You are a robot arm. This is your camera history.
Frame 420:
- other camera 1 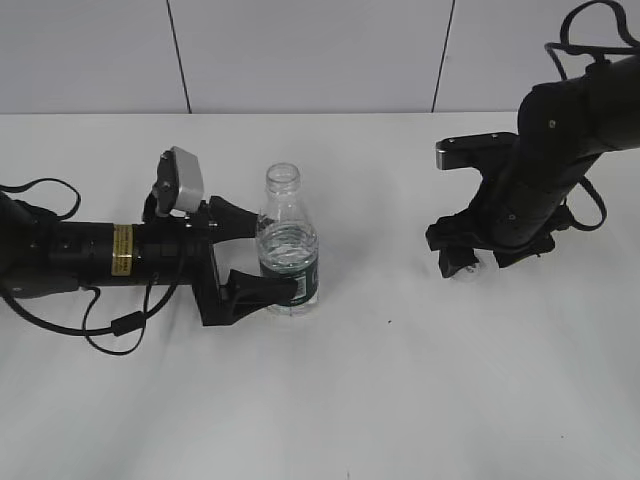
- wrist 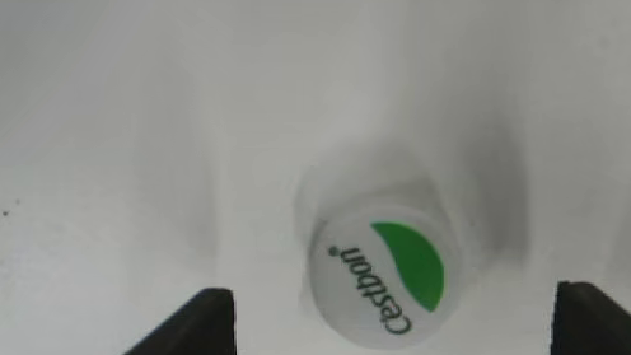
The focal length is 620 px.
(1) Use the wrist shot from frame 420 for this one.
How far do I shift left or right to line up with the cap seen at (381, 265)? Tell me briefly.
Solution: 0.003 metres left, approximately.
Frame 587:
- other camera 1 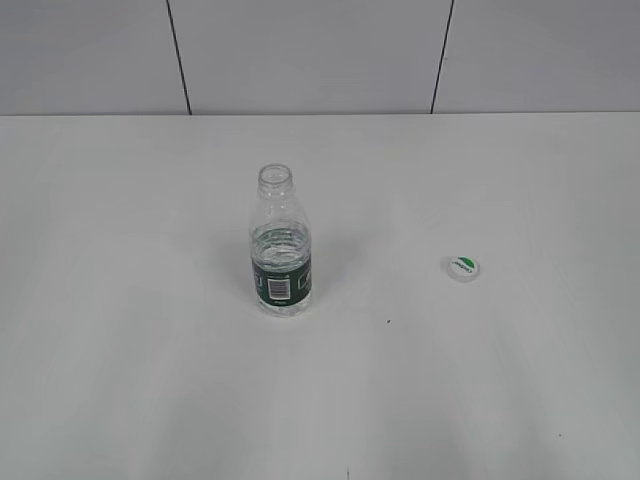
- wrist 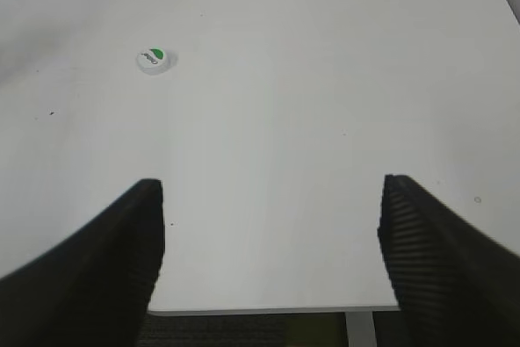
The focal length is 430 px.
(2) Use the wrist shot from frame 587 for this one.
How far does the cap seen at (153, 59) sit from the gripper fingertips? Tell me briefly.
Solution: It measures 0.367 metres.
